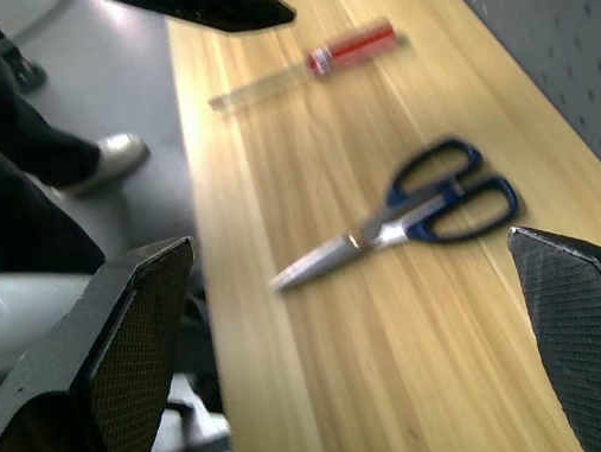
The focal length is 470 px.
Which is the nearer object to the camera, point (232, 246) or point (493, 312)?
point (493, 312)

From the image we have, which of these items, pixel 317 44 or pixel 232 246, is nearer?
pixel 232 246

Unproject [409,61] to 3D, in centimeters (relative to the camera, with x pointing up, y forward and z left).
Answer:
(14.6, 40.6, -9.6)

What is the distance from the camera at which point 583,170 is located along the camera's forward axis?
0.308 metres

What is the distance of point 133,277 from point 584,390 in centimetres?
7.7

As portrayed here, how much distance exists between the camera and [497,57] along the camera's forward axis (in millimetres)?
381

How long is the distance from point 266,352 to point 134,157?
1220 mm

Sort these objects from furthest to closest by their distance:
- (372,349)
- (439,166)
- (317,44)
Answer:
(317,44)
(439,166)
(372,349)

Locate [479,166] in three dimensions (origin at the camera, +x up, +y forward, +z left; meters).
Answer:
(0.043, 0.329, -0.127)

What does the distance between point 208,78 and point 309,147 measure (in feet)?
0.508

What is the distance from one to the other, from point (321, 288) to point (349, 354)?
49mm

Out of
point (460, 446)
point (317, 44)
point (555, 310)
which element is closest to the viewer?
point (555, 310)

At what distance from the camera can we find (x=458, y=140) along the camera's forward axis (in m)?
0.341

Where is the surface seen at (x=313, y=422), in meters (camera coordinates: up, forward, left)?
(-0.115, 0.276, -0.008)

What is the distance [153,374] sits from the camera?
0.078m

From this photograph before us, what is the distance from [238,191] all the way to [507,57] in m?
0.248

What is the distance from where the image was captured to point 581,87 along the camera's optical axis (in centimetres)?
30.2

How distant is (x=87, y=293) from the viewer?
0.074 m

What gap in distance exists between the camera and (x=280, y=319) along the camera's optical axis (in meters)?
0.315

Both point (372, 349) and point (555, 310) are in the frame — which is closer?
point (555, 310)

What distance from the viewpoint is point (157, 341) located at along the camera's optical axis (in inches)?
3.18

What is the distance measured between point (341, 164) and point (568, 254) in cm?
29.3

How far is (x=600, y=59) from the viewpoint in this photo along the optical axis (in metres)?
0.274
